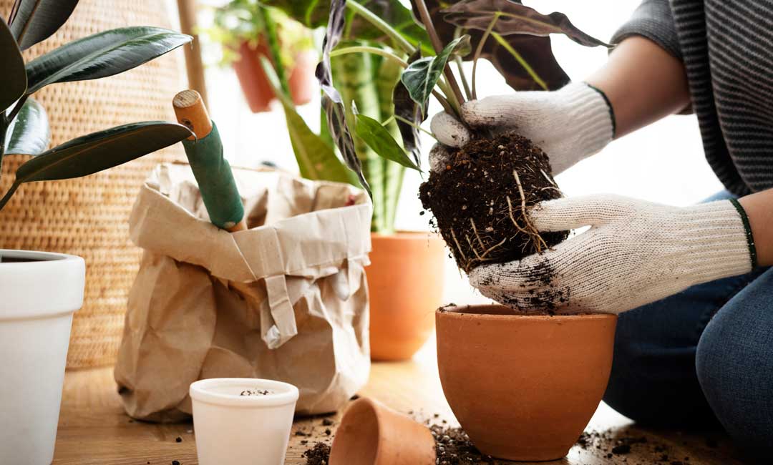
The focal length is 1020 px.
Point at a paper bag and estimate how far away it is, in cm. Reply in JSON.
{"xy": [248, 293], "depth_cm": 92.2}
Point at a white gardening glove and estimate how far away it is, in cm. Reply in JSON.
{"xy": [622, 255], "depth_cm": 79.7}
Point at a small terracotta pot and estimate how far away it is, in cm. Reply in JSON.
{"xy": [522, 376], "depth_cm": 80.2}
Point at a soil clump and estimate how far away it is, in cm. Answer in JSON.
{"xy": [492, 201], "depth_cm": 81.6}
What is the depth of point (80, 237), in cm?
109.7
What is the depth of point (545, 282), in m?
0.801
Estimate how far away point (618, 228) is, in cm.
80.3
